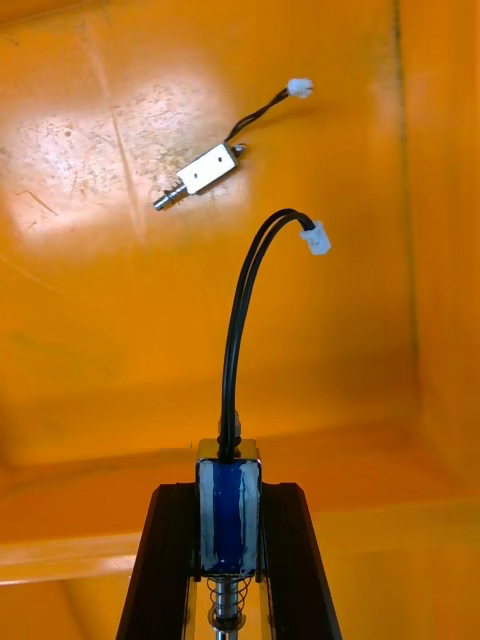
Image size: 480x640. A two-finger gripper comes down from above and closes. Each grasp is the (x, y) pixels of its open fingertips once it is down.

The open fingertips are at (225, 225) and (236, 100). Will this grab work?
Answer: Yes

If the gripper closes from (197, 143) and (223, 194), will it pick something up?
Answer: Yes

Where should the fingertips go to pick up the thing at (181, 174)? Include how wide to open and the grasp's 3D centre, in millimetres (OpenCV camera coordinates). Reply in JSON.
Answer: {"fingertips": [[192, 138], [227, 198]], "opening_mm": 37, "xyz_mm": [-11, -77, 215]}

